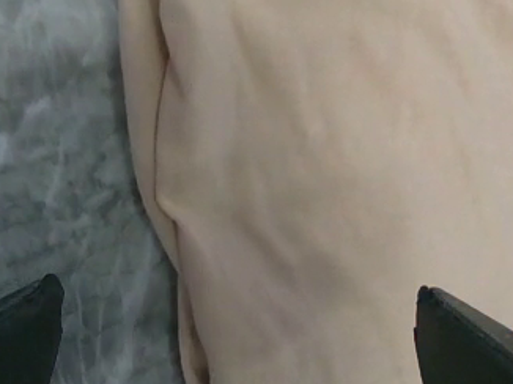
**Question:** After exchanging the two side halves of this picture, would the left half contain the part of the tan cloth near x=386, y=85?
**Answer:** Yes.

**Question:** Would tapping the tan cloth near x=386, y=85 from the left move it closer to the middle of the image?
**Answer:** No.

